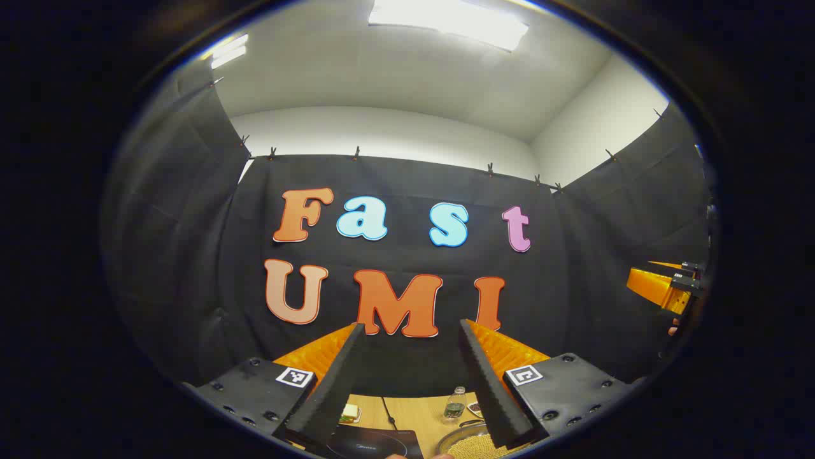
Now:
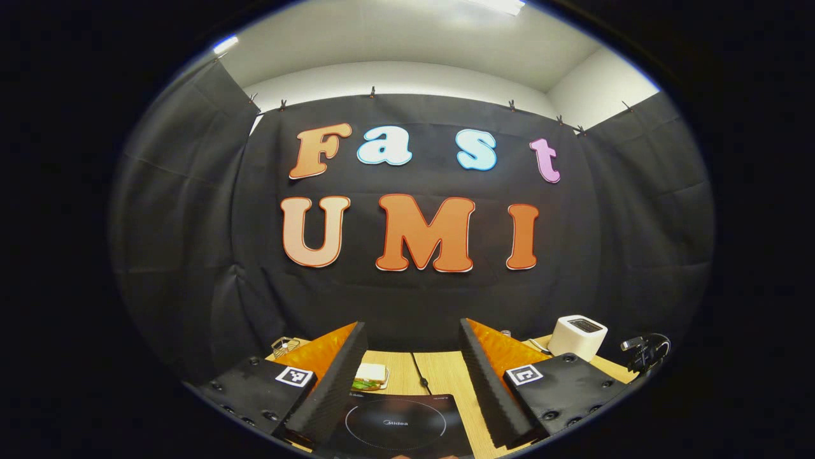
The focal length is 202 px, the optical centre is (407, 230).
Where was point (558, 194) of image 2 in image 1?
[527, 263]
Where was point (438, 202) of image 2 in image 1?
[408, 278]
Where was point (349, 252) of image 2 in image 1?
[326, 316]
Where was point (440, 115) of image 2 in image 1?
[418, 186]
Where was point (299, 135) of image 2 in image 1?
[284, 194]
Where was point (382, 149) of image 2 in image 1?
[360, 222]
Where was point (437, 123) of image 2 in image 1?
[414, 196]
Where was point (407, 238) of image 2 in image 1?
[378, 309]
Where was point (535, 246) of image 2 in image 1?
[500, 313]
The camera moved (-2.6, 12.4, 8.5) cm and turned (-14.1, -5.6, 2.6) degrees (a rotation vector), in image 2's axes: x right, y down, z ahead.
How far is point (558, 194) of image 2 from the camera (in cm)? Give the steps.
In image 1: (527, 263)
Lens distortion: too large to triangulate
Depth ≈ 69.5 cm
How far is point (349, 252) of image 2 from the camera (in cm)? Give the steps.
In image 1: (326, 316)
Lens distortion: too large to triangulate
Depth ≈ 68.0 cm
